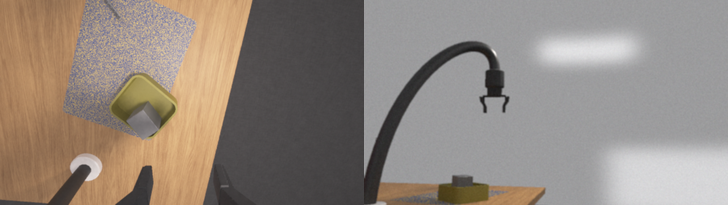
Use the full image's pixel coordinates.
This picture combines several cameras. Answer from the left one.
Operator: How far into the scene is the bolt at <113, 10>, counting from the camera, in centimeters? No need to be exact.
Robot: 37 cm
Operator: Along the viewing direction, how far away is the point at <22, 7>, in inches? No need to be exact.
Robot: 15 in
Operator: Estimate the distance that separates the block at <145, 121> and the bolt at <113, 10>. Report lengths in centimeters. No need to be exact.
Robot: 27 cm
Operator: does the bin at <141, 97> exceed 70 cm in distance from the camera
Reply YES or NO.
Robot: NO
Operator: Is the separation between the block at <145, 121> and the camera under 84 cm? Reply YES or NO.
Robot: YES
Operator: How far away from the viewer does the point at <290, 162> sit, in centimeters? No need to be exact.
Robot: 154 cm
